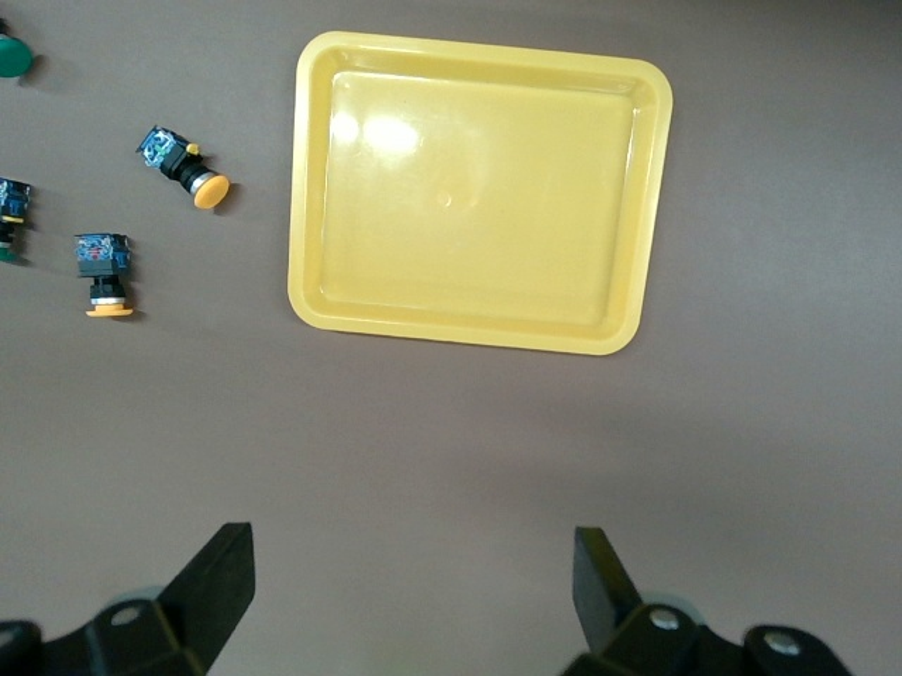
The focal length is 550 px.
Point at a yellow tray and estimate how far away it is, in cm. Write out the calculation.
Location: (474, 196)
Opposite edges: (293, 177), (655, 210)
Apparent span = √((655 - 293)² + (210 - 177)²) = 364 px
Actual span ≈ 33.6 cm
Distance = focal length · actual span / apparent span = 550 · 33.6 / 364 = 50.8 cm
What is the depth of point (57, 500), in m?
0.590
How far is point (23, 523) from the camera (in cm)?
59.5
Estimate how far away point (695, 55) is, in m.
0.499
